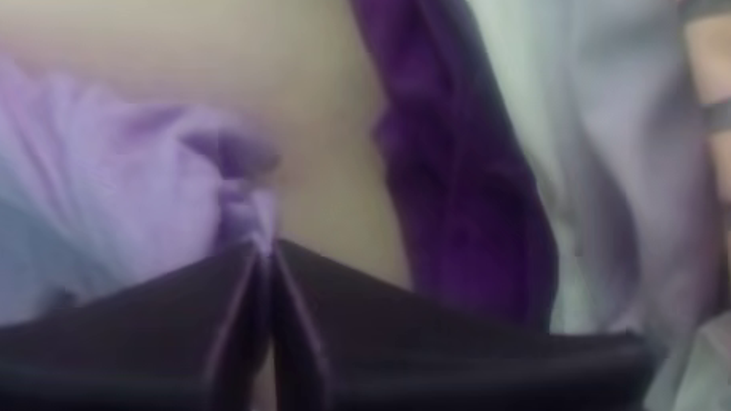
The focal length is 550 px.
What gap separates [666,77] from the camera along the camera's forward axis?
0.108m

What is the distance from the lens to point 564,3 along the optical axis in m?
0.119

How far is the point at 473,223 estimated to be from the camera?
185 mm

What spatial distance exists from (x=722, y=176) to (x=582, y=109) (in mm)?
41

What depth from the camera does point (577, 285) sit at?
15.0 cm

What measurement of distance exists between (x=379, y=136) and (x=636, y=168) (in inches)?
4.11

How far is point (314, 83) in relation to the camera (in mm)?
212

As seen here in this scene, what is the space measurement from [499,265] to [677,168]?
0.082m

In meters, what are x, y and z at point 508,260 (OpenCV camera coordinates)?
(0.049, 0.019, 0.181)

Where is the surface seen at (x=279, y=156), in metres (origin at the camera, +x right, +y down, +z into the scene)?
(-0.034, -0.019, 0.215)

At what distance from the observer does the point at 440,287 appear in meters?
0.190

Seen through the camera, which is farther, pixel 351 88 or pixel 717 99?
pixel 351 88

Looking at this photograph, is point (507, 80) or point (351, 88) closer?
point (507, 80)

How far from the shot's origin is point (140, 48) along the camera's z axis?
7.97 inches

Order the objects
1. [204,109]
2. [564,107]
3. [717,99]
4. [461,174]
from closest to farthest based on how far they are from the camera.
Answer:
[717,99] < [564,107] < [461,174] < [204,109]

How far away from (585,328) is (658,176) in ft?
0.184

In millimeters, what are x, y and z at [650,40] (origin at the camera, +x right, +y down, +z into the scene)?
(66, -34, 108)

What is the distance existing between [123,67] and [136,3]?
2.7 cm

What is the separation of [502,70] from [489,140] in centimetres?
3.4

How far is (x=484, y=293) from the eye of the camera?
0.184 meters

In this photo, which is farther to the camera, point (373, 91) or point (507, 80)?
point (373, 91)

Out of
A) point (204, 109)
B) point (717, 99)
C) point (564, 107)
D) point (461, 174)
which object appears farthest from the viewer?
point (204, 109)

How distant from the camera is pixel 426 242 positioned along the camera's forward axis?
0.682ft
